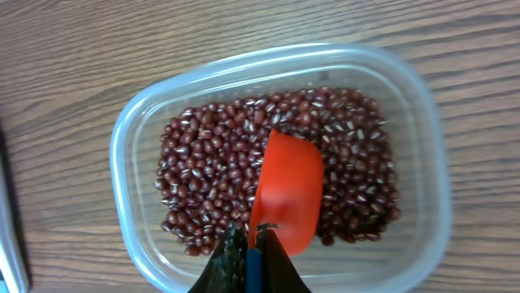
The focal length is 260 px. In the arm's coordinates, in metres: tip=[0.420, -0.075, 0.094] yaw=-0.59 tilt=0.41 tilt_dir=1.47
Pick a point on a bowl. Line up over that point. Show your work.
Bowl: pixel (360, 69)
Spot straight below the gripper: (266, 223)
Error right in the picture ≈ 0.039 m
Error up in the picture ≈ 0.067 m
Picture right, in the arm's axes = (cos(yaw), sin(yaw)) = (cos(-0.59), sin(-0.59)) = (0.831, -0.556)
Picture up, in the arm's axes = (-sin(yaw), cos(yaw)) = (0.556, 0.831)
Move = error right × picture right + error up × picture up = 0.039 × (0.831, -0.556) + 0.067 × (0.556, 0.831) = (0.070, 0.034) m
New position = tip + move = (0.420, -0.075) + (0.070, 0.034) = (0.490, -0.041) m
Distance to move = √(0.070² + 0.034²) = 0.078 m
Lined up before moving (within 0.02 m)? 0.078 ≥ 0.02, so no
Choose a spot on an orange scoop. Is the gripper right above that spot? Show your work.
Orange scoop: pixel (288, 198)
Spot straight below the gripper: (266, 223)
Error right in the picture ≈ 0.008 m
Error up in the picture ≈ 0.009 m
Picture right, in the arm's axes = (cos(yaw), sin(yaw)) = (cos(-0.59), sin(-0.59)) = (0.831, -0.556)
Picture up, in the arm's axes = (-sin(yaw), cos(yaw)) = (0.556, 0.831)
Move = error right × picture right + error up × picture up = 0.008 × (0.831, -0.556) + 0.009 × (0.556, 0.831) = (0.012, 0.003) m
New position = tip + move = (0.420, -0.075) + (0.012, 0.003) = (0.432, -0.072) m
Distance to move = √(0.012² + 0.003²) = 0.012 m
Lined up (within 0.02 m)? 0.012 < 0.02, so yes
